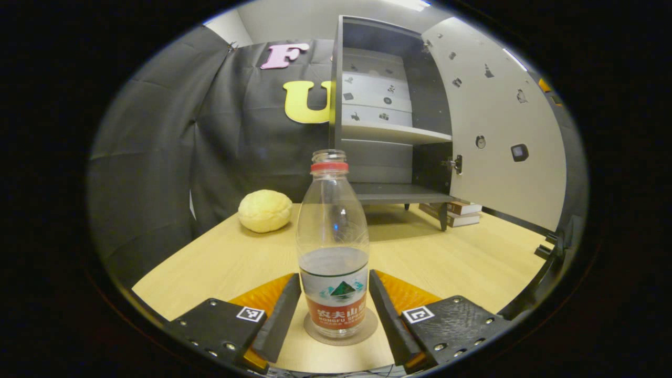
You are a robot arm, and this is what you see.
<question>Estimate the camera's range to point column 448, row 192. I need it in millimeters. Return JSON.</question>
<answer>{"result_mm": 422}</answer>
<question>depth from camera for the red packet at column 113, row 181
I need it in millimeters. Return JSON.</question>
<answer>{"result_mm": null}</answer>
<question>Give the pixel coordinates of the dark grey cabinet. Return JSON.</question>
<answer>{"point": [388, 126]}</answer>
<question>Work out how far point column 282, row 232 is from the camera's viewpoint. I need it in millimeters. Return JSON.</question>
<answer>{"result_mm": 467}</answer>
